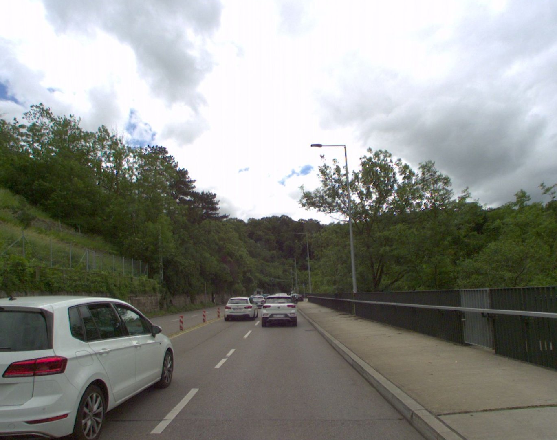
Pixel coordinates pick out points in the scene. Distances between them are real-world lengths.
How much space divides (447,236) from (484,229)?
1766 mm

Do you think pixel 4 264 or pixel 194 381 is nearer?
pixel 194 381

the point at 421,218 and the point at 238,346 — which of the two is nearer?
the point at 238,346

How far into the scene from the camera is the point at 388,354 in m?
8.53

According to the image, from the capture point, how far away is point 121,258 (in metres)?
41.3

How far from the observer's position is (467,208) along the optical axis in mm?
21807

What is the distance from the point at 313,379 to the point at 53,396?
4864 mm

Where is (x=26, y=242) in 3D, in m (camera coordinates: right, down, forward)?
(-14.67, 1.32, 22.64)

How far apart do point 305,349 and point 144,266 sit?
115ft

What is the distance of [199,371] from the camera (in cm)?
773

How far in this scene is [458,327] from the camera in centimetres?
928

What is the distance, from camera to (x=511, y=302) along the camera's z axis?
716cm

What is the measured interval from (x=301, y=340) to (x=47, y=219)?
33587 millimetres

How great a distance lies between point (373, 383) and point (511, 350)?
2.81m

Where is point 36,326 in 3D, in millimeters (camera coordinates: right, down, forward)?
(-2185, 945, 3384)

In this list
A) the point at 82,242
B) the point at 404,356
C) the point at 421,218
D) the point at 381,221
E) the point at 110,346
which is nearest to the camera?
the point at 110,346

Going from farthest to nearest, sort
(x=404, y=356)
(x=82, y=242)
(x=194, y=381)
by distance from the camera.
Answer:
1. (x=82, y=242)
2. (x=404, y=356)
3. (x=194, y=381)

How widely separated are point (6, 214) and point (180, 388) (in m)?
28.6

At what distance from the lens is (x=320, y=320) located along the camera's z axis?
20.5 meters

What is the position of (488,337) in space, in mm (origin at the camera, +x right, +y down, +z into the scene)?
(4282, 2384, 7904)

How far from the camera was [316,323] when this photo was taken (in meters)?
18.3

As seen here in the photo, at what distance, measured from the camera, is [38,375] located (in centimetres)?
309

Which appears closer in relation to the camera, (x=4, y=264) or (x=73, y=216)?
(x=4, y=264)
